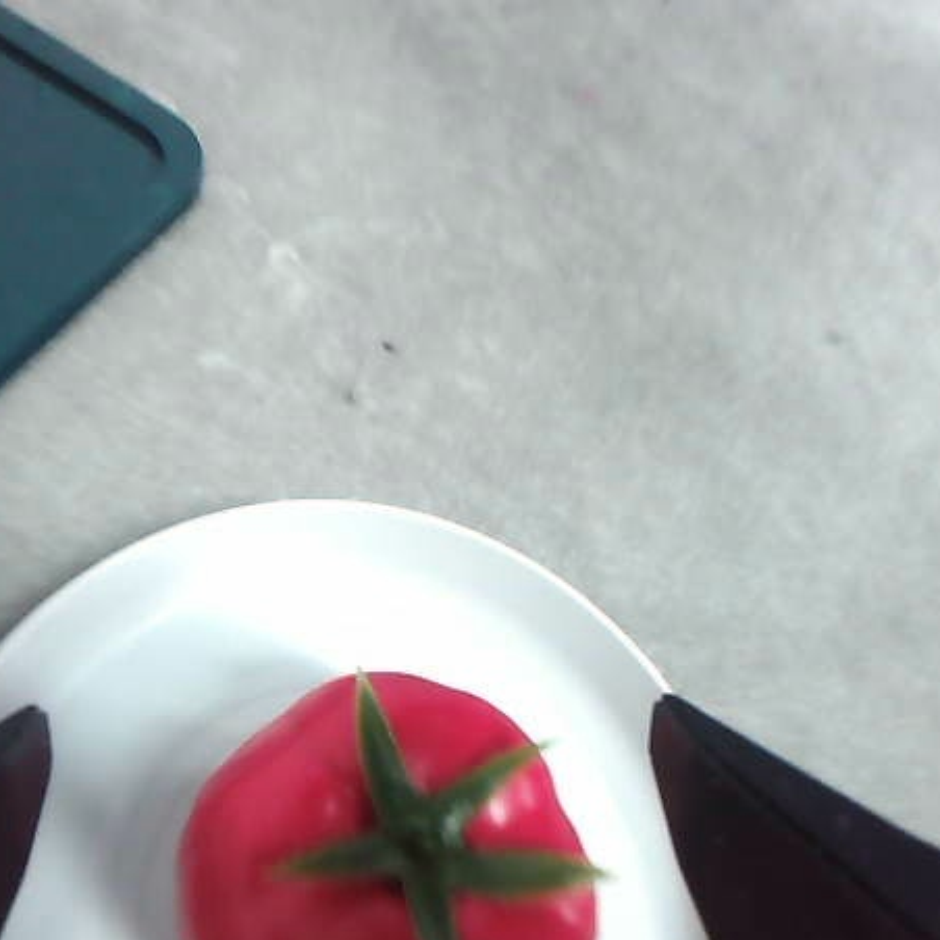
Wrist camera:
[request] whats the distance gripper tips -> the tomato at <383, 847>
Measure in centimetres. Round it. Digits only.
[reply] 5
